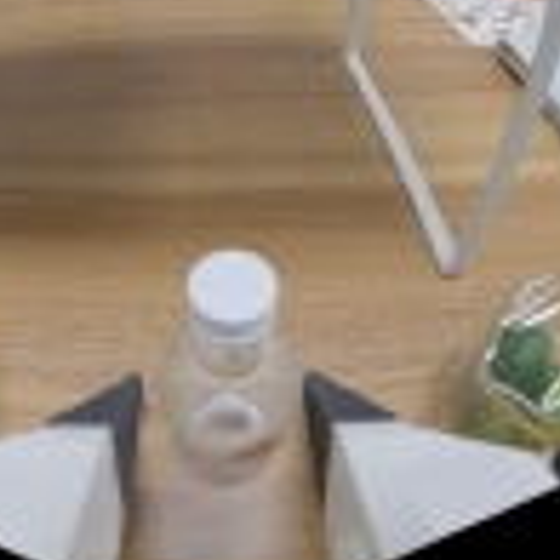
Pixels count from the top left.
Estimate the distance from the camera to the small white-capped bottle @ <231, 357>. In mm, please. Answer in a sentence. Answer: It's 106 millimeters away.
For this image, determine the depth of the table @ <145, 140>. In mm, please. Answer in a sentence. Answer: It's 273 millimeters away.
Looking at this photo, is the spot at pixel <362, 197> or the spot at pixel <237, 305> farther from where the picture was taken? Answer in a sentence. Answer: The spot at pixel <362, 197> is further away.
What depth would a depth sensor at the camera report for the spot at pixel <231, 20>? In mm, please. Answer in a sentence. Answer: It's about 374 millimeters away.
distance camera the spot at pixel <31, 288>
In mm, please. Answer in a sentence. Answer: I'd say 206 millimeters.
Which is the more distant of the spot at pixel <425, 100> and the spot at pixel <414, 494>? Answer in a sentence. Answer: The spot at pixel <425, 100> is more distant.
